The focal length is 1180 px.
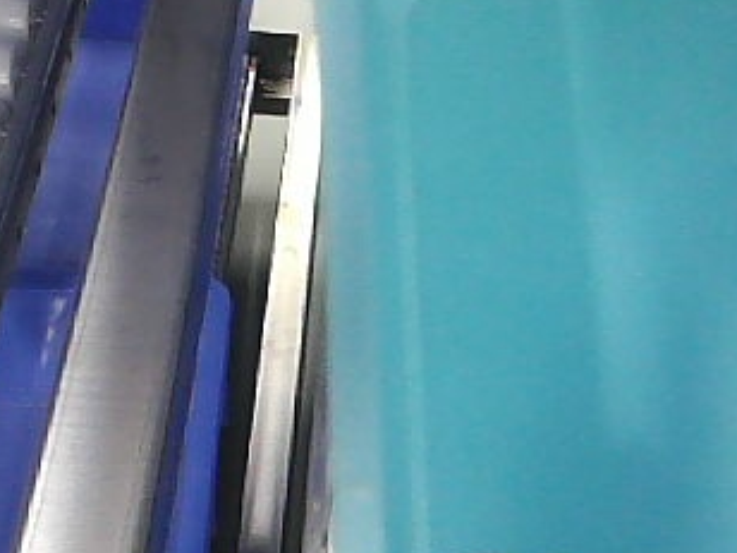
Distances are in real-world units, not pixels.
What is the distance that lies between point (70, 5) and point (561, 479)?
14.78 inches

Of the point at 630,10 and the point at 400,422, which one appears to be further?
the point at 630,10

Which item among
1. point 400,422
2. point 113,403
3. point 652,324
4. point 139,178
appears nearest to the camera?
point 400,422

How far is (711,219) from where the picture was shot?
0.215m

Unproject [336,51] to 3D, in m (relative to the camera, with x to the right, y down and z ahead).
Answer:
(-0.004, -0.026, 0.136)

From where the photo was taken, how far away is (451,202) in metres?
0.229

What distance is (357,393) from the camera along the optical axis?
4.62 inches

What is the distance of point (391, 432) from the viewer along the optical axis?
12.6 centimetres

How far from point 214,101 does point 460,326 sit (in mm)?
234

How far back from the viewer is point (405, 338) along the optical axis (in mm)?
216

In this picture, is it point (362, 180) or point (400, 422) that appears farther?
point (400, 422)

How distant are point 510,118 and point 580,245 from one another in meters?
0.029

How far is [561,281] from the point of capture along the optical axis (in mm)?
221

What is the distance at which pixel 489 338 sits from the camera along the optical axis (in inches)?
8.82

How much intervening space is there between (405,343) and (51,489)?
0.164 metres

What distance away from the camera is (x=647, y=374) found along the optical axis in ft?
0.700

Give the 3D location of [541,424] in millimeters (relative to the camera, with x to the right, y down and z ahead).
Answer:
(32, 28, 219)

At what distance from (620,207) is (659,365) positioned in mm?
30

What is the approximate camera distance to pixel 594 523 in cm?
21.3

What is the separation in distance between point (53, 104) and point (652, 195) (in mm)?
341

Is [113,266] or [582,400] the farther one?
[113,266]

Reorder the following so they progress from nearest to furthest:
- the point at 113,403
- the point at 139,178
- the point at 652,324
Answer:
the point at 652,324 → the point at 113,403 → the point at 139,178

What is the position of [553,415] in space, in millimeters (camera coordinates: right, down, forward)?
(34, 26, 218)
